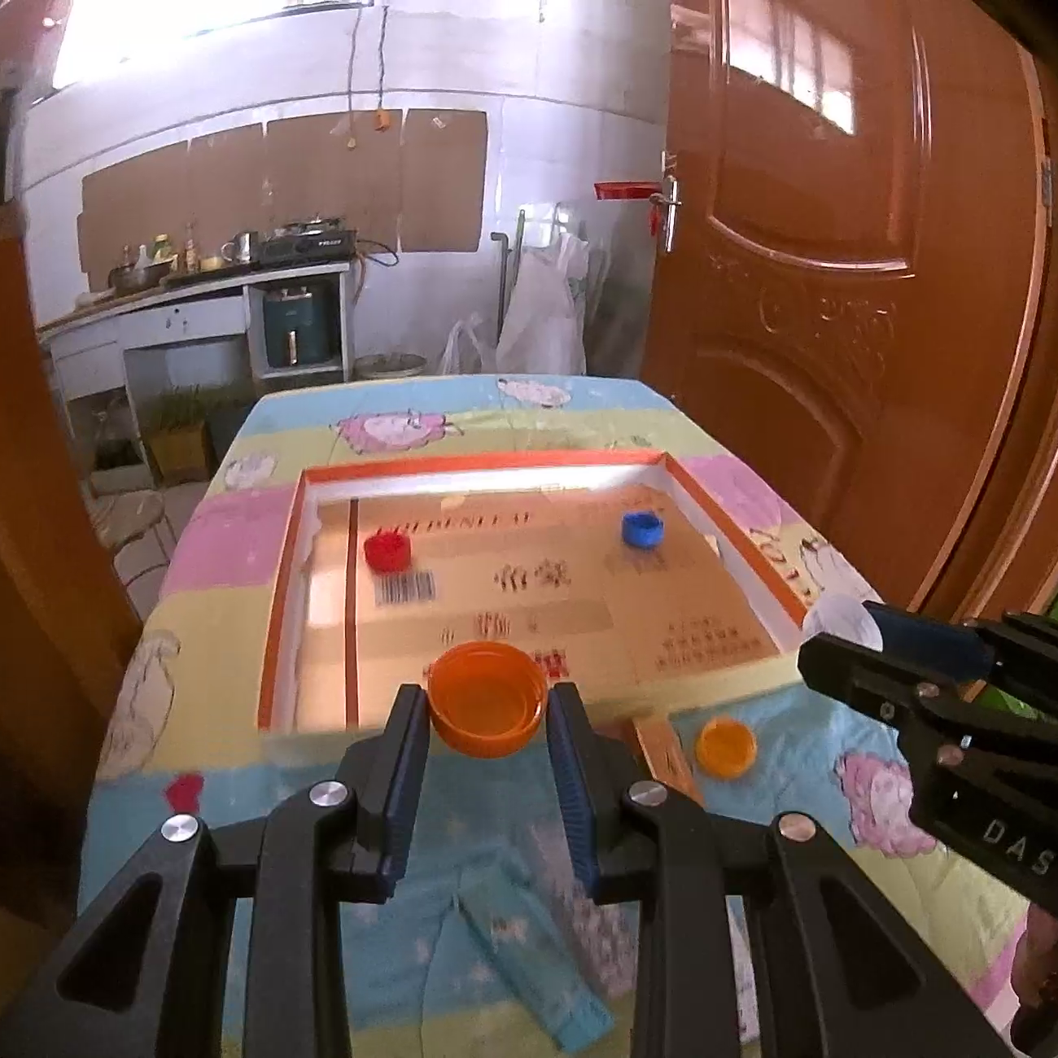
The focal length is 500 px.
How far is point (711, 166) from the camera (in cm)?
65.3
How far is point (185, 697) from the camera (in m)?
0.222
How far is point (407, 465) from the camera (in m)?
0.367
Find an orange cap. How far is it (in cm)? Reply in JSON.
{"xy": [487, 692], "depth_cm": 12.1}
